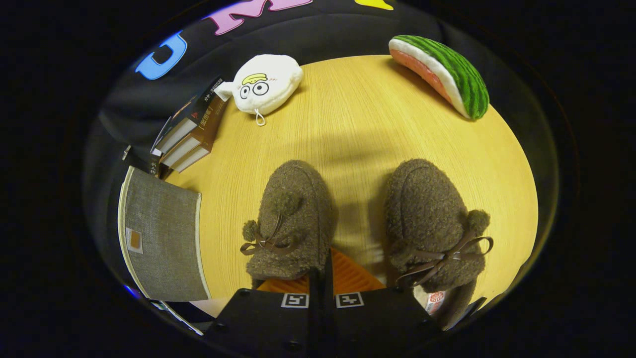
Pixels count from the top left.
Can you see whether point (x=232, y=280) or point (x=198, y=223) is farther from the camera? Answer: point (x=198, y=223)
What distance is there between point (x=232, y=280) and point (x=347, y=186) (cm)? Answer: around 24.5 cm
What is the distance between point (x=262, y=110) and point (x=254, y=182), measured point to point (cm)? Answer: around 16.9 cm
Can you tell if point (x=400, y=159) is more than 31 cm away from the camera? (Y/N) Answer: N
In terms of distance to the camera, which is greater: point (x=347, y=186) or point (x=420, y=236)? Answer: point (x=347, y=186)
